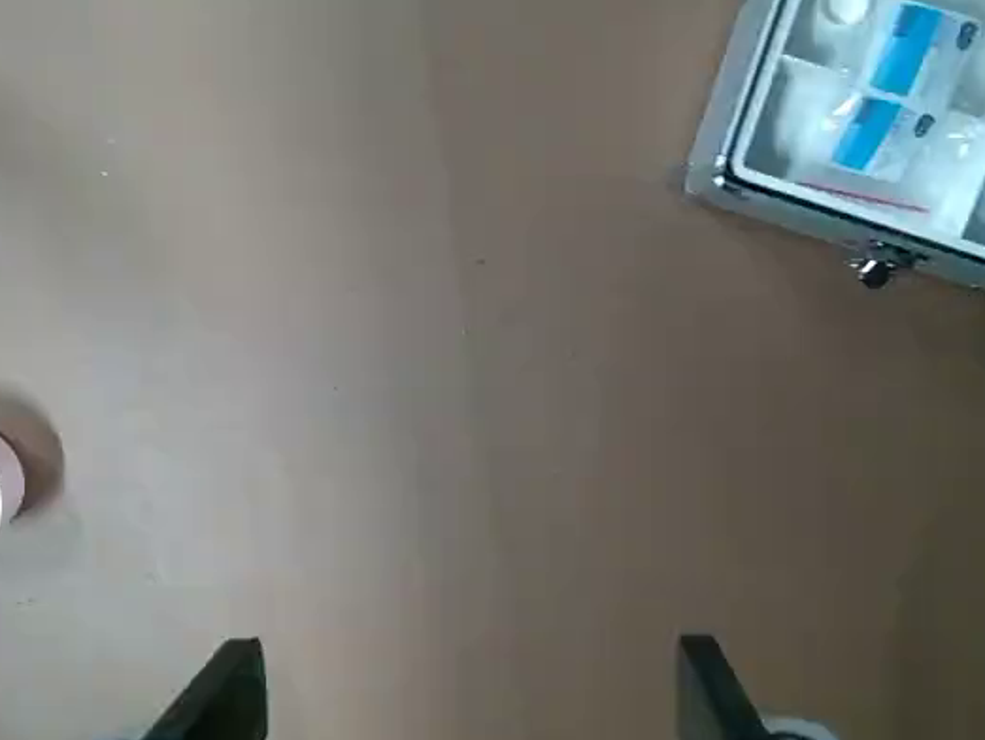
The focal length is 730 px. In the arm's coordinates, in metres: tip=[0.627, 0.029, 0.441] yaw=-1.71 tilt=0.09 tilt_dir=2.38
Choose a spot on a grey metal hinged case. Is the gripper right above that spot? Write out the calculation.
Grey metal hinged case: at (916, 102)
Where the gripper would land: (537, 355)
Gap right in the picture ≈ 0.222 m
Gap up in the picture ≈ 0.165 m
Picture right, in the arm's axes = (cos(yaw), sin(yaw)) = (cos(-1.71), sin(-1.71)) = (-0.139, -0.990)
Picture up, in the arm's axes = (-sin(yaw), cos(yaw)) = (0.990, -0.139)
Move = gap right · picture right + gap up · picture up = 0.222 · (-0.139, -0.990) + 0.165 · (0.990, -0.139) = (0.132, -0.243) m
New position = tip + move = (0.627, 0.029) + (0.132, -0.243) = (0.759, -0.214) m
Distance to move = √(0.132² + (-0.243)²) = 0.277 m
Lined up (within 0.02 m)? 0.277 ≥ 0.02, so no
